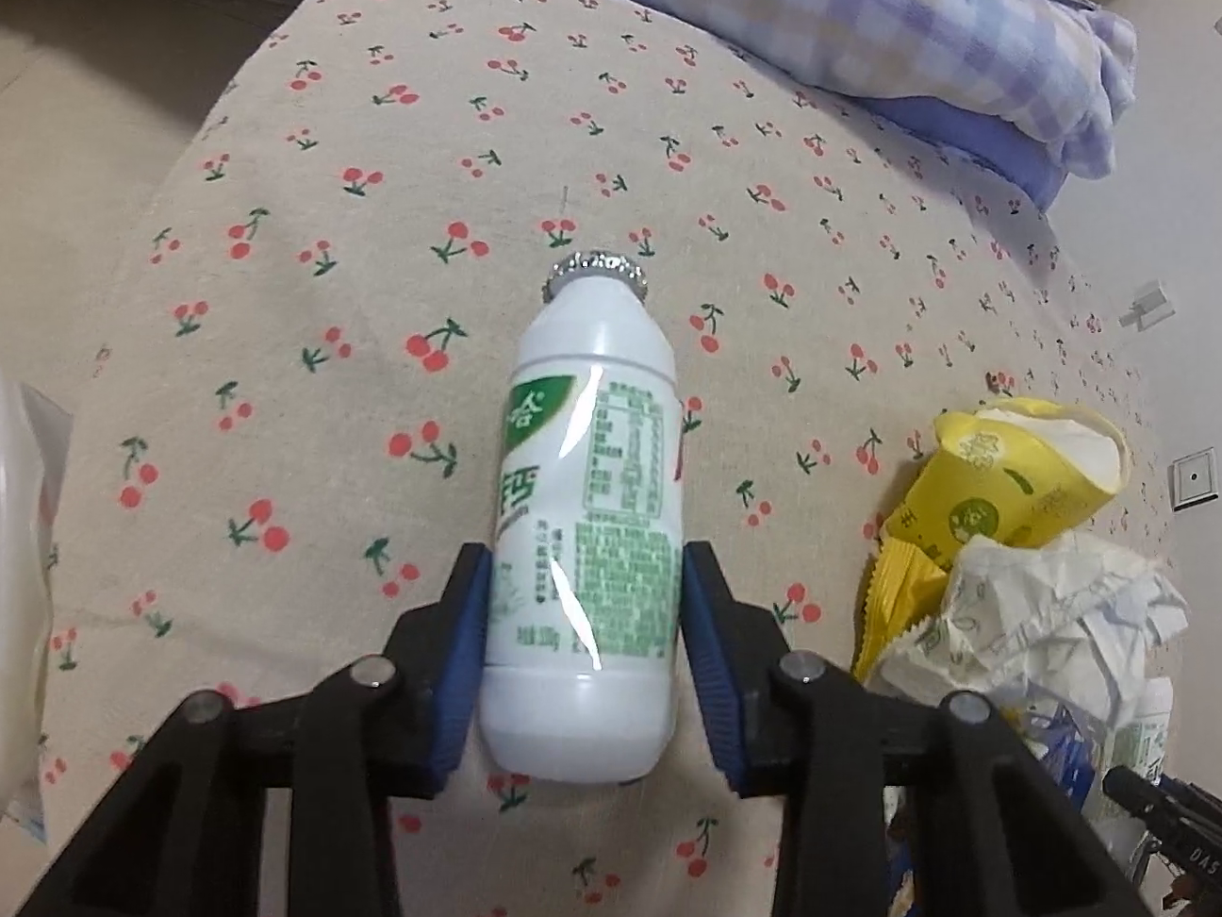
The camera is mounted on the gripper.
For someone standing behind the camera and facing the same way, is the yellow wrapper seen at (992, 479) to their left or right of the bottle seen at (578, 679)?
right
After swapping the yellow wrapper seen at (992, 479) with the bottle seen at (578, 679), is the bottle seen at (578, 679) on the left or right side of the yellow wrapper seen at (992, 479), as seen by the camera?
right
